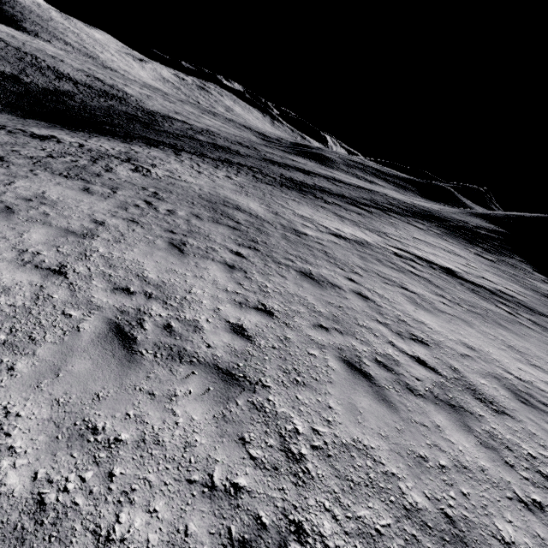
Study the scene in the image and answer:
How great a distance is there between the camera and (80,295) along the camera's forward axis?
4770 millimetres

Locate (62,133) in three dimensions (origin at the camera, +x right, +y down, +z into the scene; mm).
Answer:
(-24361, -16257, 31625)

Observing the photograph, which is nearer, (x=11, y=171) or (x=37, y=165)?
(x=11, y=171)

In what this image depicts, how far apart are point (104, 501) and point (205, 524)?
899mm

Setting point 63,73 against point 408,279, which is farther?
point 63,73

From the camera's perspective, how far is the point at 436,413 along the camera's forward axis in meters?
4.71

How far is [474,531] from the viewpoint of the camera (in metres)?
3.09

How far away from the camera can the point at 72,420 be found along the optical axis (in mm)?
2900

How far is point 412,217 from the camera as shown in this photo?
3331cm

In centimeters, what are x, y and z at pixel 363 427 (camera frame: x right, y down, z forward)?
(129, 222, 396)

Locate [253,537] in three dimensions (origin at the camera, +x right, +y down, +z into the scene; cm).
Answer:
(-18, 238, 247)

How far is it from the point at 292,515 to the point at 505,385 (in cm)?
628

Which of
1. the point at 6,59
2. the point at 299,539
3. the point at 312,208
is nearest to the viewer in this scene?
the point at 299,539

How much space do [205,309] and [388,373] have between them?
3789 millimetres

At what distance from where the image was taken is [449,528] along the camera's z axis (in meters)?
3.04

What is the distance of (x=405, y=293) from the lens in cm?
1036

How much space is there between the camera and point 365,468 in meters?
3.39

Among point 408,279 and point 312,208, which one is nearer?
point 408,279

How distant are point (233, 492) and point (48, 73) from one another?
104 metres

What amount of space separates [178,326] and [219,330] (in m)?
0.72

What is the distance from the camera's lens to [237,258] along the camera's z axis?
28.1ft

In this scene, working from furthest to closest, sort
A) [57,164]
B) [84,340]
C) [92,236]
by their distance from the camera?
[57,164]
[92,236]
[84,340]

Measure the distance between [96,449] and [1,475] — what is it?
683mm
